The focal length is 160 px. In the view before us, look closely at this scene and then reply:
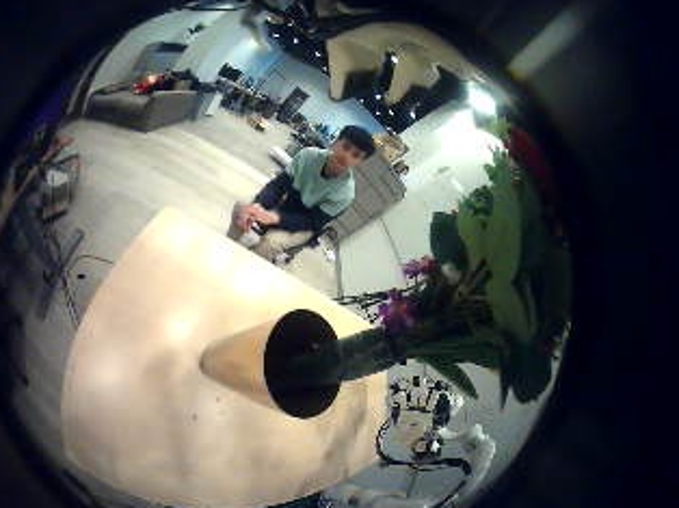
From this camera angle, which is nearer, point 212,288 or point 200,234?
point 212,288

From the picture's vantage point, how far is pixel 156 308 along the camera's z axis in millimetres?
162

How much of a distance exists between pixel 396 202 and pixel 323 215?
66.48 inches

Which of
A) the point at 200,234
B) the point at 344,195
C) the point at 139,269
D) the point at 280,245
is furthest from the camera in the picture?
the point at 344,195

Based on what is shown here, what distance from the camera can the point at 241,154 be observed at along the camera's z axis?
2.109 meters

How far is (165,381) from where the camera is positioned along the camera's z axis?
0.110 metres

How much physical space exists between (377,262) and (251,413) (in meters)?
1.902

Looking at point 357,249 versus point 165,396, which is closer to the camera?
point 165,396

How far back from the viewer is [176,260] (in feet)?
0.789

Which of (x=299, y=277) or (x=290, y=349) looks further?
(x=299, y=277)

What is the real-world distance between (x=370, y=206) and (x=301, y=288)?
2.017 m

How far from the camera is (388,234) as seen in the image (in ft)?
6.984

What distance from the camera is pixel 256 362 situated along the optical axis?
0.300 feet

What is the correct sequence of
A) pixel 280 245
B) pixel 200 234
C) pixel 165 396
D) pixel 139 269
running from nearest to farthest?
pixel 165 396, pixel 139 269, pixel 200 234, pixel 280 245

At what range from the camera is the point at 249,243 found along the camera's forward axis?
1290 millimetres

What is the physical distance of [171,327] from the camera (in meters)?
0.173

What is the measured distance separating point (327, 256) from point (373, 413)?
1958 mm

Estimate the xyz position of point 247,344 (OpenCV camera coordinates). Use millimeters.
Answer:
(-76, 81, 111)

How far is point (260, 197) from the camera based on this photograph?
797mm

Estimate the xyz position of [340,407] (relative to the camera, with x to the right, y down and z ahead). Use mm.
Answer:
(55, 533, 436)

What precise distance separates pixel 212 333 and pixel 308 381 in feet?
0.881

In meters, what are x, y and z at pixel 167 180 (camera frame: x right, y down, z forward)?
(-1.466, -0.806, 0.879)

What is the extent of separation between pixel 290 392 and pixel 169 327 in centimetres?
27.3
